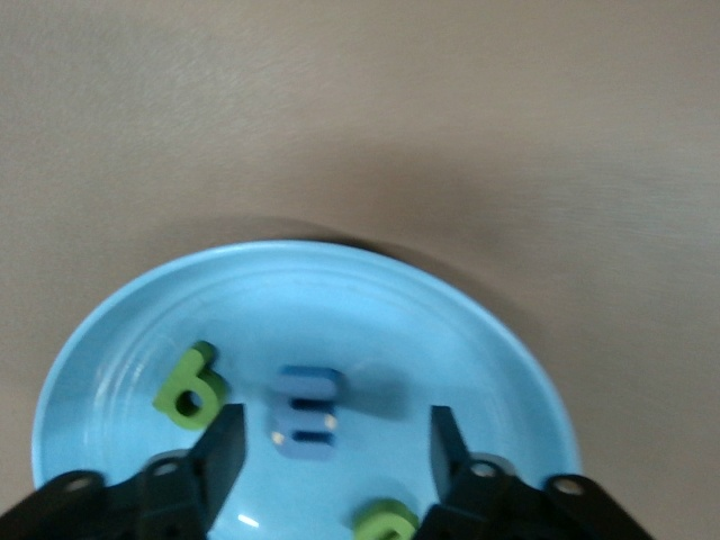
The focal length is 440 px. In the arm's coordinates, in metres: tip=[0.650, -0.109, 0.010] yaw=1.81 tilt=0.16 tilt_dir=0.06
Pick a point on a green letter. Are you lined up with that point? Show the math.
Green letter: at (189, 388)
Where the gripper would land: (337, 427)
Gap right in the image ≈ -0.056 m
Gap up in the image ≈ 0.019 m
Image right, in the arm's axes = (cos(yaw), sin(yaw)) = (cos(1.81), sin(1.81)) = (-0.237, 0.972)
Image up, in the arm's axes = (-sin(yaw), cos(yaw)) = (-0.972, -0.237)
Move = gap right × image right + gap up × image up = -0.056 × (-0.237, 0.972) + 0.019 × (-0.972, -0.237) = (-0.005, -0.059) m
Target = tip + move = (0.650, -0.109) + (-0.005, -0.059) = (0.645, -0.168) m
Distance to move = √((-0.005)² + (-0.059)²) = 0.059 m
Lined up (within 0.02 m)? 0.059 ≥ 0.02, so no
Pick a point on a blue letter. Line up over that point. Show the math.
Blue letter: at (306, 412)
Where the gripper would land: (337, 427)
Gap right in the image ≈ -0.012 m
Gap up in the image ≈ 0.010 m
Image right, in the arm's axes = (cos(yaw), sin(yaw)) = (cos(1.81), sin(1.81)) = (-0.237, 0.972)
Image up, in the arm's axes = (-sin(yaw), cos(yaw)) = (-0.972, -0.237)
Move = gap right × image right + gap up × image up = -0.012 × (-0.237, 0.972) + 0.010 × (-0.972, -0.237) = (-0.007, -0.014) m
Target = tip + move = (0.650, -0.109) + (-0.007, -0.014) = (0.643, -0.123) m
Distance to move = √((-0.007)² + (-0.014)²) = 0.016 m
Already lined up (within 0.02 m)? 0.016 < 0.02, so yes
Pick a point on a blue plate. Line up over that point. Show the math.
Blue plate: at (371, 304)
Where the gripper would land: (337, 427)
Gap right in the image ≈ 0.014 m
Gap up in the image ≈ 0.052 m
Image right, in the arm's axes = (cos(yaw), sin(yaw)) = (cos(1.81), sin(1.81)) = (-0.237, 0.972)
Image up, in the arm's axes = (-sin(yaw), cos(yaw)) = (-0.972, -0.237)
Move = gap right × image right + gap up × image up = 0.014 × (-0.237, 0.972) + 0.052 × (-0.972, -0.237) = (-0.054, 0.001) m
Target = tip + move = (0.650, -0.109) + (-0.054, 0.001) = (0.596, -0.108) m
Distance to move = √((-0.054)² + 0.001²) = 0.054 m
Already lined up (within 0.02 m)? 0.054 ≥ 0.02, so no
